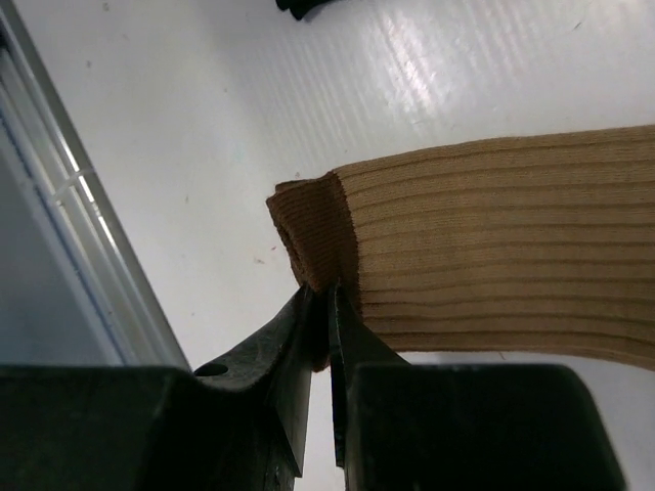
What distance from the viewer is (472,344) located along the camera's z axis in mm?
152

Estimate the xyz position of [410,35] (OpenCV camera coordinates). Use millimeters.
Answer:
(27, -74, 143)

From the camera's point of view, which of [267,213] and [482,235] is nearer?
[482,235]

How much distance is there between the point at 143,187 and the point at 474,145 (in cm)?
20.3

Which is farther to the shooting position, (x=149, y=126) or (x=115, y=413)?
(x=149, y=126)

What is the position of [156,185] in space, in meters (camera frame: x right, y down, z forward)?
(-0.110, -0.035, 0.245)

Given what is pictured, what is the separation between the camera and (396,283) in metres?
0.153

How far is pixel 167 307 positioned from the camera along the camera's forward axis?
279 mm

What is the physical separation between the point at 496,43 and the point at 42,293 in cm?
42.2

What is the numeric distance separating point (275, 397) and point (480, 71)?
0.397 feet

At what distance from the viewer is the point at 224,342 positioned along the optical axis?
0.842ft

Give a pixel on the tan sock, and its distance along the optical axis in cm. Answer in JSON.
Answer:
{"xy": [501, 235], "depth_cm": 13.9}

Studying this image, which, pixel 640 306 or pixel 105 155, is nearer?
pixel 640 306

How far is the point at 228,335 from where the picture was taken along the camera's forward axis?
9.93 inches

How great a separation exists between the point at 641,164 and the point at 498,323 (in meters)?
0.067

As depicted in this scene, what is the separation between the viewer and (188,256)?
24.9 cm

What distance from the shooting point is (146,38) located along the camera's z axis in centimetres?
21.0

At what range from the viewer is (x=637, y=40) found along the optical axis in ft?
0.370
